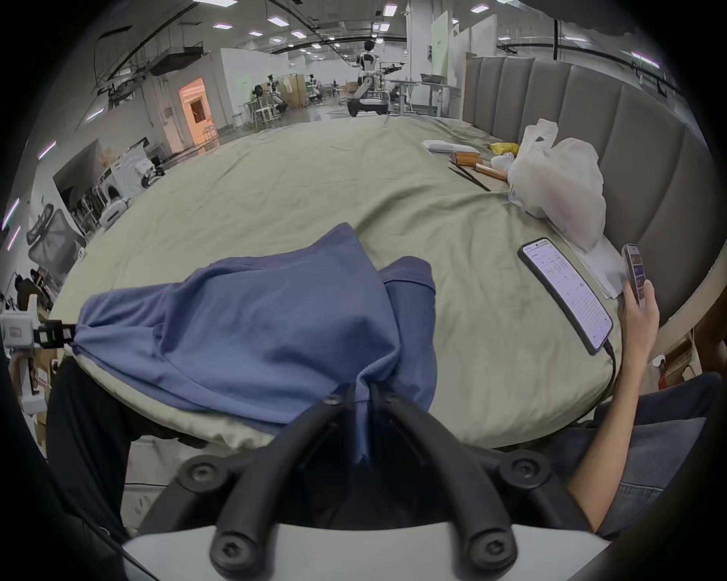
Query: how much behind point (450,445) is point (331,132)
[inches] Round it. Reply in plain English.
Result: Something like 21 inches.
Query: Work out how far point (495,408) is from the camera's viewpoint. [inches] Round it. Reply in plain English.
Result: Somewhere near 5 inches.
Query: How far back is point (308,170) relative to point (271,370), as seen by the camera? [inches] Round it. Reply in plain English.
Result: That's about 10 inches.
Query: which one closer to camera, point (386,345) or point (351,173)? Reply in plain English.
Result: Looks like point (386,345).
